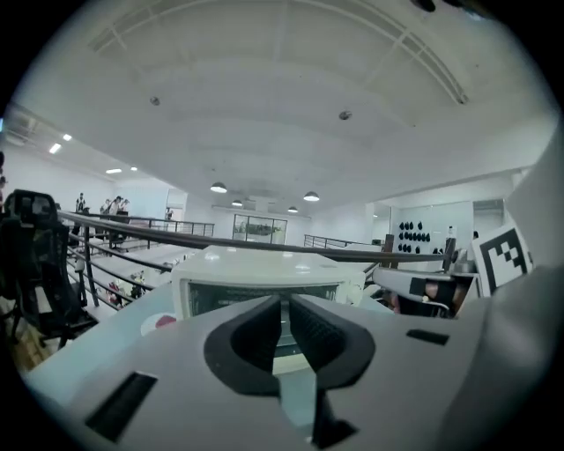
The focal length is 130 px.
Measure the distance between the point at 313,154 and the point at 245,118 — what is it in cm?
193.8

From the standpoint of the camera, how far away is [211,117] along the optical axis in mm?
2148

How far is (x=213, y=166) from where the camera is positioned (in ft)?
12.79

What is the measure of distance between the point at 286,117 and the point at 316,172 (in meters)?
2.10

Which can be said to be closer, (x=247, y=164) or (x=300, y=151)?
(x=300, y=151)

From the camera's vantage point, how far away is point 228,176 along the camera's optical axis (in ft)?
15.24

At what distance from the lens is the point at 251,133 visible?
2729mm

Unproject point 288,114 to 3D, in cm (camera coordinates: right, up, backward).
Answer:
(8.3, 231.9, -217.9)

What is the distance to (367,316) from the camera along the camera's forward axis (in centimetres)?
6.1

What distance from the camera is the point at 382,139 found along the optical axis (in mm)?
2356

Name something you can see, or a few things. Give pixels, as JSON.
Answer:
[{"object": "red-and-white disc", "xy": [159, 323]}]

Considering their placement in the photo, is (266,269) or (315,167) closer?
(266,269)

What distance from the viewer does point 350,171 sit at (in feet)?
11.74

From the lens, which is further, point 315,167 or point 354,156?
point 315,167

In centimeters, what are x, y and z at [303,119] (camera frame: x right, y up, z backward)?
(39.4, 227.4, -227.2)

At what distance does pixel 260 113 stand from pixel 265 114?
11.5 centimetres

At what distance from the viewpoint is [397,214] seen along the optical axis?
11.806 feet

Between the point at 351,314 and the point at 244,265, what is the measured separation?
0.25 meters
